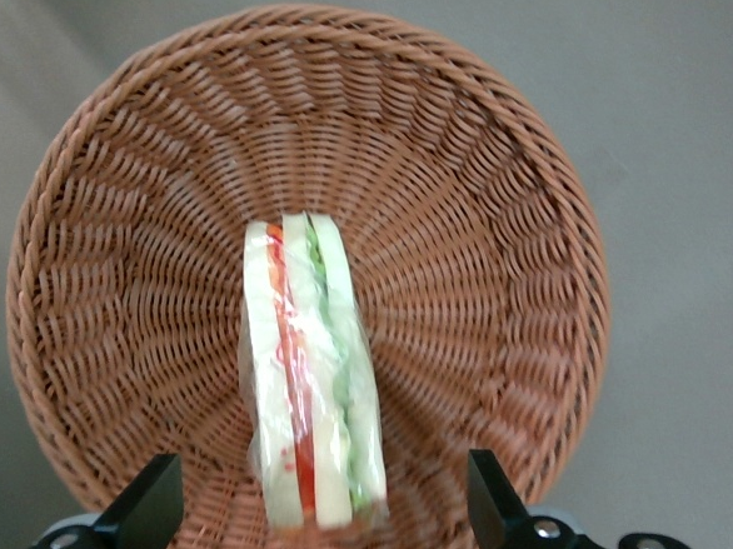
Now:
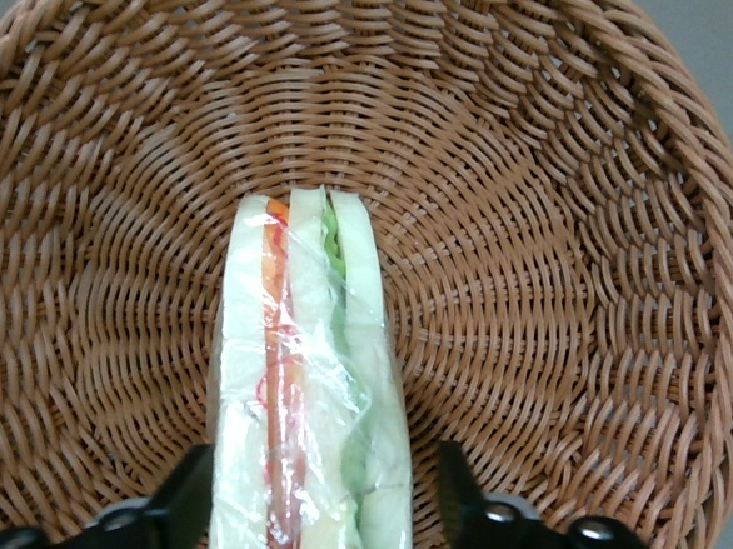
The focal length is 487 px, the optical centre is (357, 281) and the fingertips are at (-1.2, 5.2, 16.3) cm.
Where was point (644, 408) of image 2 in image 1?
[540, 349]
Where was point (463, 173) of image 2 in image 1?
[404, 193]
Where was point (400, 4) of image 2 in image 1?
[349, 79]
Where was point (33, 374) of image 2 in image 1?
[105, 363]
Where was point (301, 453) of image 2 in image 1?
[308, 386]
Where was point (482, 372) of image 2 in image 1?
[429, 334]
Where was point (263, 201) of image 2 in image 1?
[263, 227]
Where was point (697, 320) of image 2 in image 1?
[565, 287]
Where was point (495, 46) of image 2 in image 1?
[418, 104]
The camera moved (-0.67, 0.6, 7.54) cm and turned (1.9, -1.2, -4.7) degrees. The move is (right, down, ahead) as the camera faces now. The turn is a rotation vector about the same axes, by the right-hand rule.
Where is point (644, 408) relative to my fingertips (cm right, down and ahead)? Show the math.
In image 1: (540, 349)
Lens distortion: small
Without the rotation = (540, 349) rotated by (-1.9, 1.2, 4.7) degrees = (546, 382)
Shift in x = 546 - 644 = -98 px
Pixels from centre = 546 - 357 = 189 px
Depth = (focal length * move right - pixels from centre * move ahead) / shift = (487 * (-0.67) - 189 * 7.54) / (-98) = (-326.29 - 1425.06) / (-98) = -1751.35 / (-98) = 17.9 cm
Right of the camera = (x - centre x) * depth / focal length = (644 - 357) * 17.9 / 487 = 10.5 cm
Down from the camera = (y - centre y) * depth / focal length = (408 - 281) * 17.9 / 487 = 4.7 cm
Offset = (right, down, depth) - fingertips = (10.5, 4.7, 17.9) - (-1.2, 5.2, 16.3) = (11.7, -0.5, 1.6) cm
Is that point where the fingertips would close? no
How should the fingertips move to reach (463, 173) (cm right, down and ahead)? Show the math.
In image 1: (404, 193)
Lens distortion: small
Without the rotation = (404, 193) rotated by (-1.9, 1.2, 4.7) degrees = (420, 214)
Shift in x = 420 - 463 = -43 px
Pixels from centre = 420 - 357 = 63 px
Depth = (focal length * move right - pixels from centre * move ahead) / shift = (487 * (-0.67) - 63 * 7.54) / (-43) = (-326.29 - 475.02) / (-43) = -801.31 / (-43) = 18.6 cm
Right of the camera = (x - centre x) * depth / focal length = (463 - 357) * 18.6 / 487 = 4.0 cm
Down from the camera = (y - centre y) * depth / focal length = (173 - 281) * 18.6 / 487 = -4.1 cm
Offset = (right, down, depth) - fingertips = (4.0, -4.1, 18.6) - (-1.2, 5.2, 16.3) = (5.2, -9.3, 2.3) cm
Is that point where the fingertips would close? no
